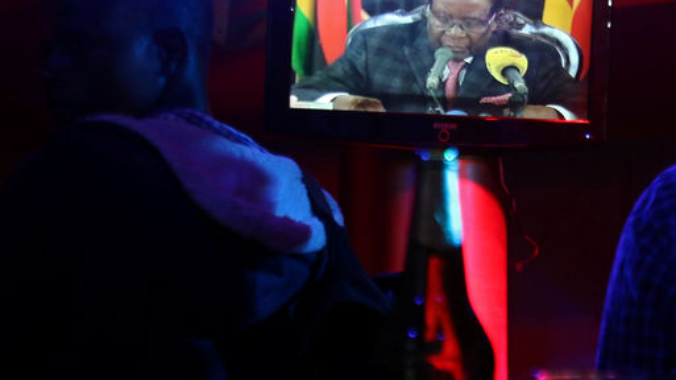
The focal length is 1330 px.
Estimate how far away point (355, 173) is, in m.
2.71
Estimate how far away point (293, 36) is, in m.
2.42
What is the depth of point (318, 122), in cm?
241.6
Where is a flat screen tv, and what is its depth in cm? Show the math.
Pixel: (435, 29)
Endpoints: (269, 11), (606, 45)
Apparent size = sqrt((606 - 269)^2 + (45 - 11)^2) = 339 px
Actual size ≈ 63.9 cm
Distance = focal length * actual size / apparent size = 1330 * 63.9 / 339 = 250.7 cm
